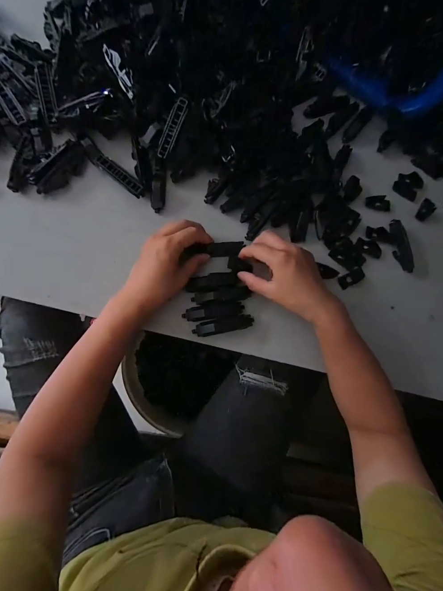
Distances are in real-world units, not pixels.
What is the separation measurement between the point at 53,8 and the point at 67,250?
1.156ft

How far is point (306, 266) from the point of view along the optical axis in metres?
0.325

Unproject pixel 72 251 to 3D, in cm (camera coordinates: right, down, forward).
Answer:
(-20.1, -5.9, 35.8)

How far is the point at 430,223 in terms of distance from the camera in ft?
1.387

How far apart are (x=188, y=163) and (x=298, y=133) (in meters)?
0.182

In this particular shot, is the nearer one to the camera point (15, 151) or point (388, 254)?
point (15, 151)

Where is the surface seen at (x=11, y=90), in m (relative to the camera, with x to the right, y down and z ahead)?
(-0.277, -0.270, 0.351)

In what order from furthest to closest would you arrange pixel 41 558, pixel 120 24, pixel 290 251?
pixel 120 24 > pixel 290 251 > pixel 41 558

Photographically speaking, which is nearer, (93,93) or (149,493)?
(93,93)

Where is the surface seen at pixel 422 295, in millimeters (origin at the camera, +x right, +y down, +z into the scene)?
(319, 0, 419)

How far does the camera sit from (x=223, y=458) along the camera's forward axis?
430mm

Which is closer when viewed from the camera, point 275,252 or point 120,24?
point 275,252

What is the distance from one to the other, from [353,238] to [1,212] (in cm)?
49.0

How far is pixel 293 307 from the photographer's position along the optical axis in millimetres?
319

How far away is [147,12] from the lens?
0.361m

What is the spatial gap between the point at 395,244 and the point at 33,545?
1.711 feet

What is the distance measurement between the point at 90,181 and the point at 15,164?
0.089 metres

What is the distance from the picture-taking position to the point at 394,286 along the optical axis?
16.19 inches

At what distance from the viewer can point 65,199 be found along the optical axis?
0.360 metres

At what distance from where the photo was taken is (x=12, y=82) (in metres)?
0.355

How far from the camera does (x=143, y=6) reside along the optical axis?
0.360 meters

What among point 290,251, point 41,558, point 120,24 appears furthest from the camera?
point 120,24

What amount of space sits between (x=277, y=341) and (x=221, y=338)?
7.9 cm
